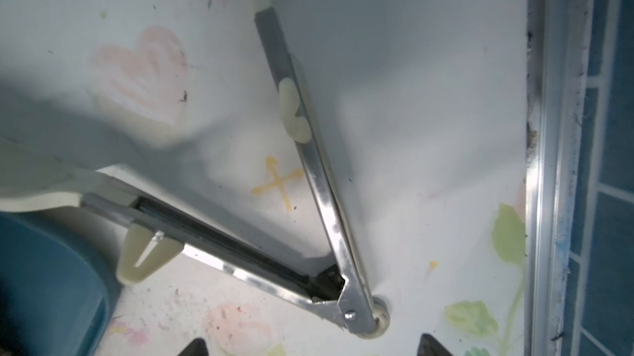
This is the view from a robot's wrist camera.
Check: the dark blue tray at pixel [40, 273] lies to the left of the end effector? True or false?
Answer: true
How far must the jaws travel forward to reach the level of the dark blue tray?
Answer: 3.7 cm
